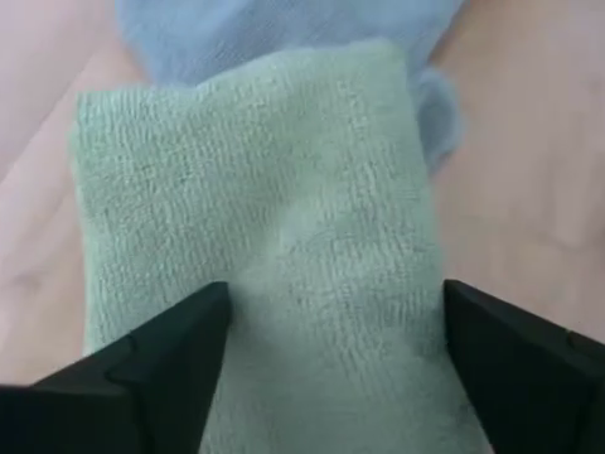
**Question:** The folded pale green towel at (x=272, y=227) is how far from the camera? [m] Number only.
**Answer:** 0.110

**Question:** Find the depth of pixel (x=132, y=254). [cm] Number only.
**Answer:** 10.9

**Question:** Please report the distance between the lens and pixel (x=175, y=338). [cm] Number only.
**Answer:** 7.2

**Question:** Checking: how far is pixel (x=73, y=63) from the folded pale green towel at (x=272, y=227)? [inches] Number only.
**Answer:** 6.4

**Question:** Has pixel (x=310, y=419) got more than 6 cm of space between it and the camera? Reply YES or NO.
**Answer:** YES

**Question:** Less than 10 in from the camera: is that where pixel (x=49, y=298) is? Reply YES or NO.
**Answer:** YES

